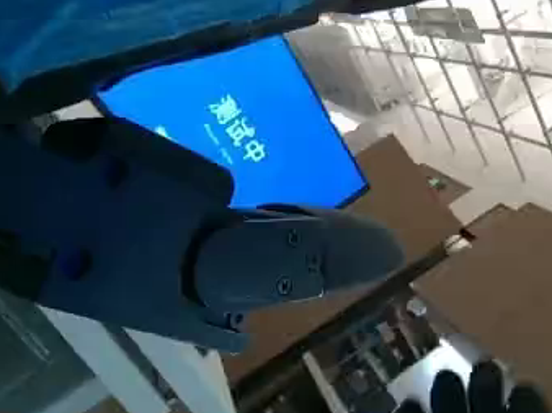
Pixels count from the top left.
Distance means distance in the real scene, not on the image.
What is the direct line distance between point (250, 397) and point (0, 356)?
2.47 m
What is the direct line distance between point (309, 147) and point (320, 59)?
4.45 m
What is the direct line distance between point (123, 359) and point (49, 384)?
0.33 m
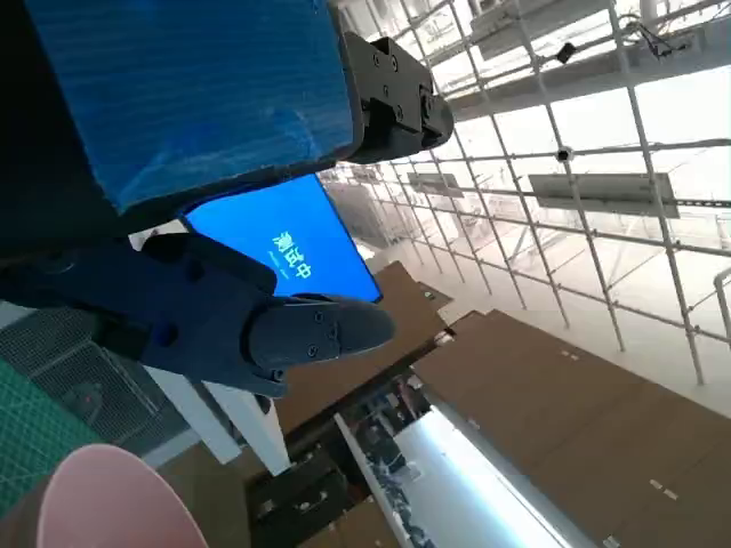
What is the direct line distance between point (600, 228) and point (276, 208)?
2.97 m
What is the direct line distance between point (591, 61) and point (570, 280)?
1.85 m
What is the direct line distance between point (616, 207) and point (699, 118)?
0.84 m
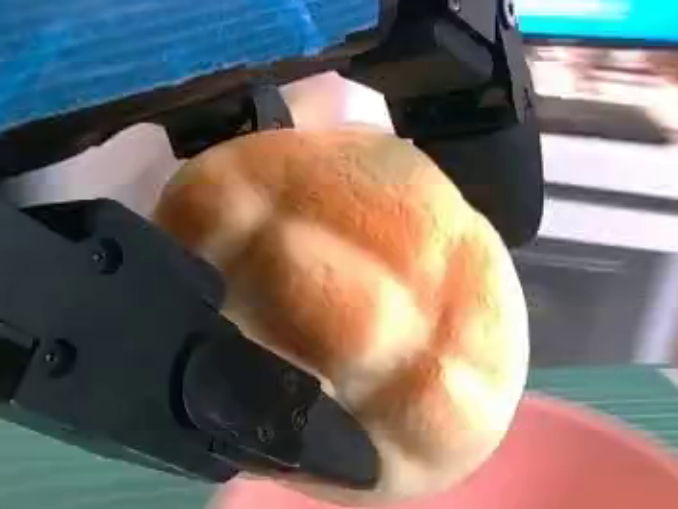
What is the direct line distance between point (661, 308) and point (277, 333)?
1.48 m
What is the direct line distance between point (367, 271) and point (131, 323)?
0.05 m
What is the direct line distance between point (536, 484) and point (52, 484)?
0.24 m
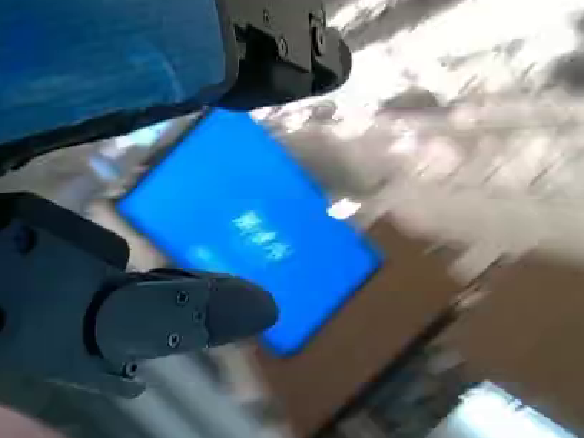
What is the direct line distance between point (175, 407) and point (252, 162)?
0.70 m
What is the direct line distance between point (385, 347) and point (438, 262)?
0.67 m
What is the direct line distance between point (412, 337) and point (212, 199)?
2.65 m
